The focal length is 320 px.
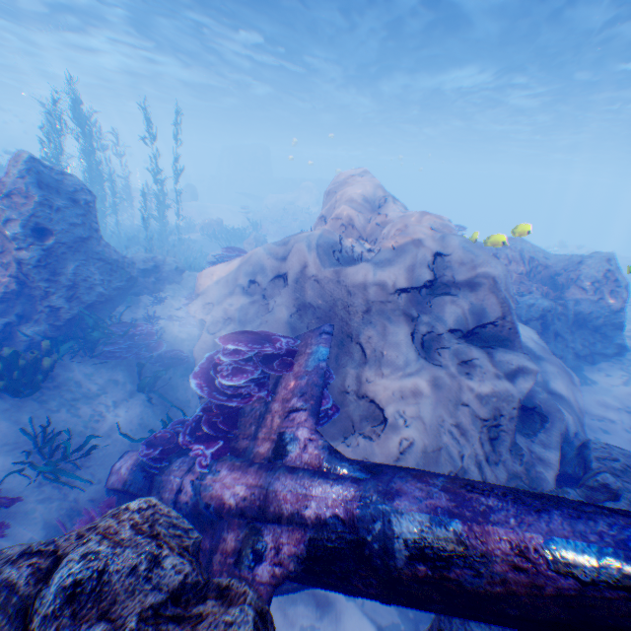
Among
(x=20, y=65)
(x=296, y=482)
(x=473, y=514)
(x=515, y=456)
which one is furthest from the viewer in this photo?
(x=20, y=65)

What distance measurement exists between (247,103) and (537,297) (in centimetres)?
3429

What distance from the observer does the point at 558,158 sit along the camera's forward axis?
147 feet

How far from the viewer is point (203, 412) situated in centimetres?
466

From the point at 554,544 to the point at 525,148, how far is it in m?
51.6

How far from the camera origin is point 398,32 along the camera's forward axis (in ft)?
53.1

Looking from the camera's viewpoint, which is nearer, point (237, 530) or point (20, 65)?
point (237, 530)

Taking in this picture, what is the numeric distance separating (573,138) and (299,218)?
99.5 feet

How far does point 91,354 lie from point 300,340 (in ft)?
19.0

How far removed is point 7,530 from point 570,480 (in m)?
8.65

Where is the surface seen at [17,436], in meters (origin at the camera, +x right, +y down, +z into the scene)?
(-5.29, 2.14, 5.60)

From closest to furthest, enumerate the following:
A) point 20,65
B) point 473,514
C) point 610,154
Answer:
point 473,514 → point 20,65 → point 610,154

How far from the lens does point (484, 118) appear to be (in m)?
29.6

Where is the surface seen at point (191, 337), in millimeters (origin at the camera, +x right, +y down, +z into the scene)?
(-3925, 704, 10008)

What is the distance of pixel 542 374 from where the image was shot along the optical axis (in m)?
6.91

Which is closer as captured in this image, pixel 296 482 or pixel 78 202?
pixel 296 482

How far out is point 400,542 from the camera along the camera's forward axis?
7.74 feet

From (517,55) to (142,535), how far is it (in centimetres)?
2510

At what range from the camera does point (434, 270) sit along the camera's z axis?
6.06 meters

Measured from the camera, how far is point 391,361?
528 cm

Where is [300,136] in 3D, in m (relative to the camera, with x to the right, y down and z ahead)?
(-2.36, -27.58, 48.62)

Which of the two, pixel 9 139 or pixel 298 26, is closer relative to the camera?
pixel 298 26

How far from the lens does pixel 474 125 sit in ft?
106
